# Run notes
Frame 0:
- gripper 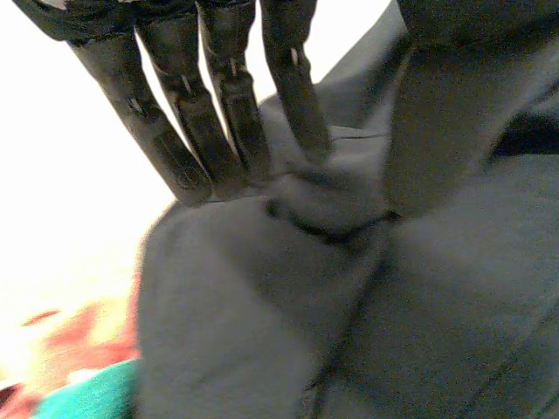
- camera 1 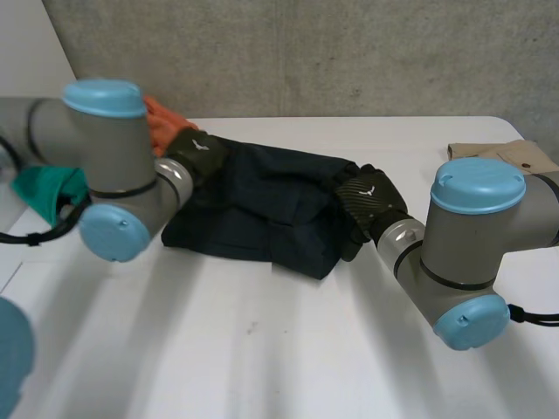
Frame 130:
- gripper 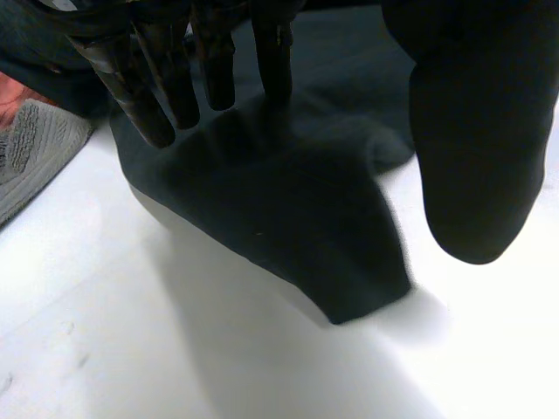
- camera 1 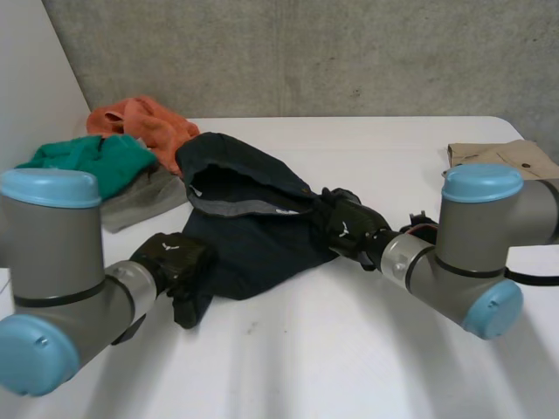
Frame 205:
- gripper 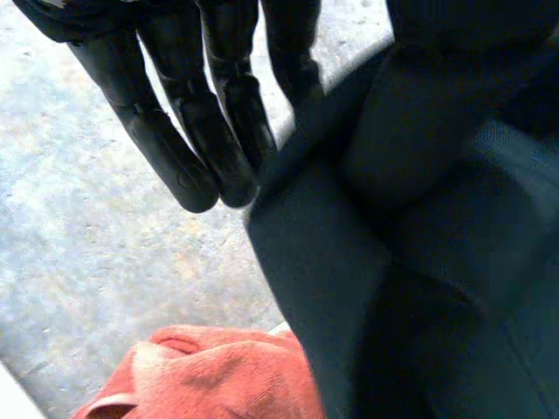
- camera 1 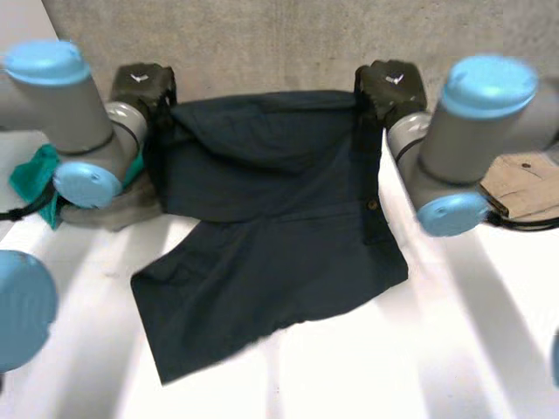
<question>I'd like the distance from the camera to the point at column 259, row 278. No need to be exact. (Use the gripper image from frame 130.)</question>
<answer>16 centimeters.</answer>
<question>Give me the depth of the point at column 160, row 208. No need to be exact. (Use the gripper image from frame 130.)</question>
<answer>21 centimeters.</answer>
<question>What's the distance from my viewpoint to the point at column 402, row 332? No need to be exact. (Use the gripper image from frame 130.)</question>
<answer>14 centimeters.</answer>
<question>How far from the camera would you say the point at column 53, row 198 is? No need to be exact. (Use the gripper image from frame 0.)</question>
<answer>49 centimeters.</answer>
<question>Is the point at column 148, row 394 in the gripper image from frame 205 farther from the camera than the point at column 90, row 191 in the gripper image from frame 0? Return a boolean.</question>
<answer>False</answer>
